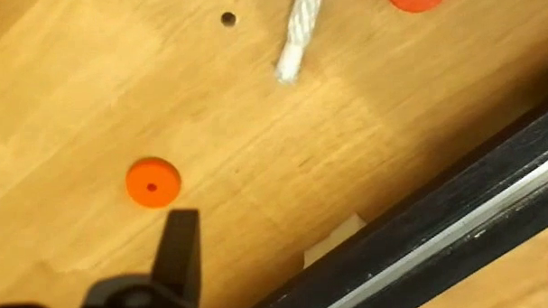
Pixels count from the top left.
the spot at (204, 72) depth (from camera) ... 424 millimetres.
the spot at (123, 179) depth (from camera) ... 469 millimetres.
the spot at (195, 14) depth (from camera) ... 404 millimetres.
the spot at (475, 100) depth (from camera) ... 426 millimetres.
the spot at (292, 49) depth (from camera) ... 401 millimetres.
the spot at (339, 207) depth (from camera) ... 473 millimetres.
